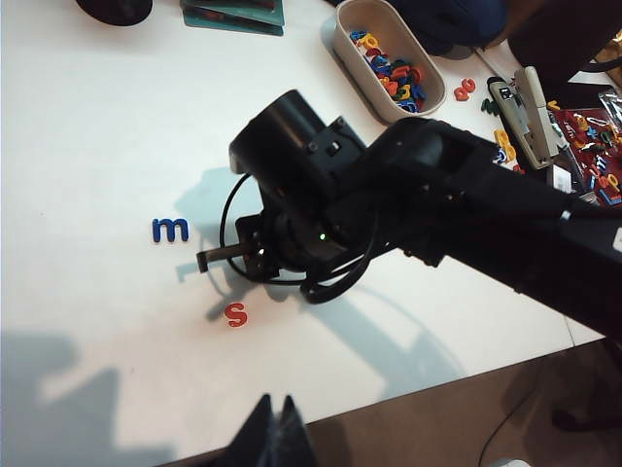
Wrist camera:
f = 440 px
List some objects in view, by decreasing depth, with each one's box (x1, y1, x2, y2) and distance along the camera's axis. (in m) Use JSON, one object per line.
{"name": "beige stapler", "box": [488, 66, 568, 169], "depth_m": 0.723}
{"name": "beige plastic container", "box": [333, 0, 446, 123], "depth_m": 0.641}
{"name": "blue letter m", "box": [153, 219, 189, 242], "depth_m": 0.449}
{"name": "red letter s", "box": [225, 303, 248, 327], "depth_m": 0.447}

